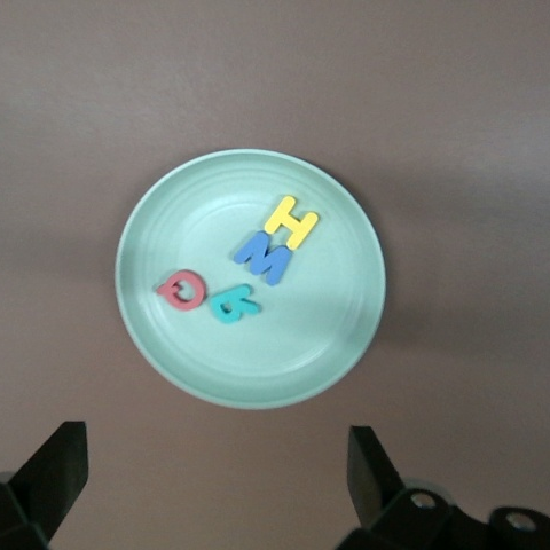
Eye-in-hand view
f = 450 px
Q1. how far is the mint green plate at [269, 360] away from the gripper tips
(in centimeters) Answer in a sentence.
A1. The distance from the fingertips to the mint green plate at [269, 360] is 20.2 centimeters.

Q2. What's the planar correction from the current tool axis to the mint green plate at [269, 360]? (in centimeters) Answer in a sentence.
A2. It's 2.9 centimeters right and 2.1 centimeters down in the gripper's frame.

